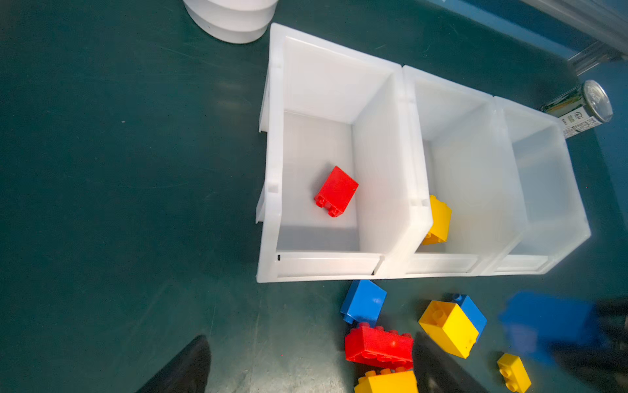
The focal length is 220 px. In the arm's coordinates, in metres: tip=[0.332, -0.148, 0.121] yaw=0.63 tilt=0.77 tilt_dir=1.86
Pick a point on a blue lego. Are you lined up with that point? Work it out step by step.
Blue lego: at (360, 308)
Spot straight below the gripper: (269, 308)
Offset right in the picture ≈ 0.084 m
Offset up in the picture ≈ -0.003 m
Picture right, in the arm's axes = (cos(yaw), sin(yaw)) = (cos(0.63), sin(0.63)) = (0.808, 0.589)
Picture up, in the arm's axes = (-sin(yaw), cos(yaw)) = (-0.589, 0.808)
Move = offset right × picture right + offset up × picture up = 0.084 × (0.808, 0.589) + (-0.003) × (-0.589, 0.808) = (0.070, 0.047) m
New position = tip + move = (0.332, -0.148) + (0.070, 0.047) = (0.402, -0.101) m
Distance to move = √(0.070² + 0.047²) = 0.084 m
Lined up (within 0.02 m)? 0.084 ≥ 0.02, so no
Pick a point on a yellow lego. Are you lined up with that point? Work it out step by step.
Yellow lego: at (445, 324)
Spot straight below the gripper: (269, 308)
Offset right in the picture ≈ 0.172 m
Offset up in the picture ≈ -0.018 m
Picture right, in the arm's axes = (cos(yaw), sin(yaw)) = (cos(0.63), sin(0.63)) = (0.808, 0.589)
Picture up, in the arm's axes = (-sin(yaw), cos(yaw)) = (-0.589, 0.808)
Move = offset right × picture right + offset up × picture up = 0.172 × (0.808, 0.589) + (-0.018) × (-0.589, 0.808) = (0.150, 0.087) m
New position = tip + move = (0.332, -0.148) + (0.150, 0.087) = (0.482, -0.061) m
Distance to move = √(0.150² + 0.087²) = 0.173 m
Lined up (within 0.02 m)? 0.173 ≥ 0.02, so no
